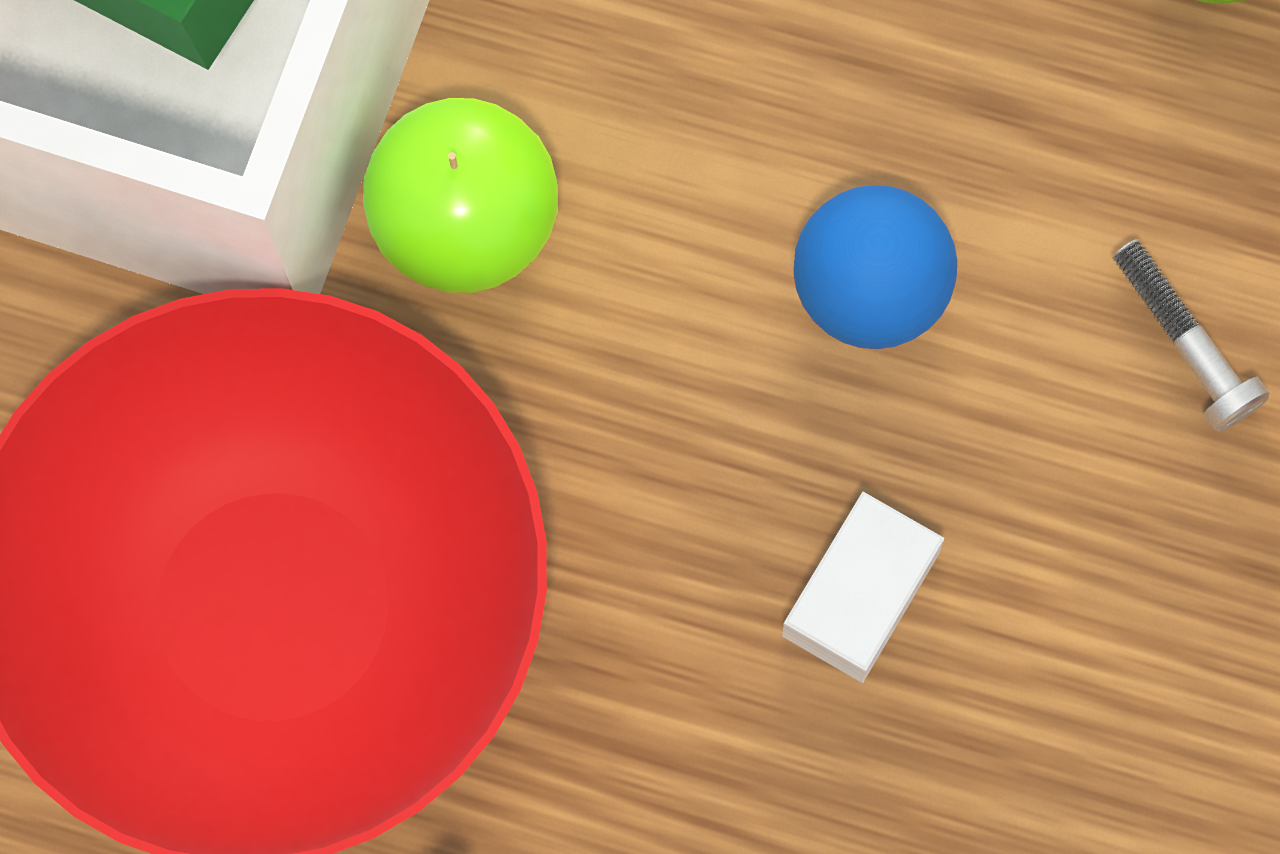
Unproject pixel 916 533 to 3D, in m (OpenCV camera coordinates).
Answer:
(0.094, 0.036, 1.123)

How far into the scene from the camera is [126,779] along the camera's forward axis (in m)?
1.11

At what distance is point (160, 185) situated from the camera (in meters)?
1.06

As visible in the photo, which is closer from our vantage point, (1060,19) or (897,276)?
(897,276)

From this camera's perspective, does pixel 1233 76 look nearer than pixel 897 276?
No

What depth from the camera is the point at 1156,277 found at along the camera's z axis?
1.16 meters

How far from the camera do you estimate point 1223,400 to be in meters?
1.14

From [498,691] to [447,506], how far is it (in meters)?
0.08

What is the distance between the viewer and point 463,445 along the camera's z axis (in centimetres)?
112.5

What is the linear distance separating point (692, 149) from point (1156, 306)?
0.573 ft

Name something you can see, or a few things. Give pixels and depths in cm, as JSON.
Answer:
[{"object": "ball", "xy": [875, 267], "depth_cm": 111.7}, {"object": "block", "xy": [862, 587], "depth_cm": 111.9}]

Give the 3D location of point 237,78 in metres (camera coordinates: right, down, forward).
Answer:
(-0.145, -0.126, 1.194)

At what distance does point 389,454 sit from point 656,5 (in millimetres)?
196

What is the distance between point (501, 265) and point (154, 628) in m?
0.17

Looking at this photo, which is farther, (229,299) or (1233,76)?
(1233,76)

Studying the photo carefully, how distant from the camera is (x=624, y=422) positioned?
3.812 feet

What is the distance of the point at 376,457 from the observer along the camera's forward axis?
3.765ft

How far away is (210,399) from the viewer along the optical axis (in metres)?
1.15
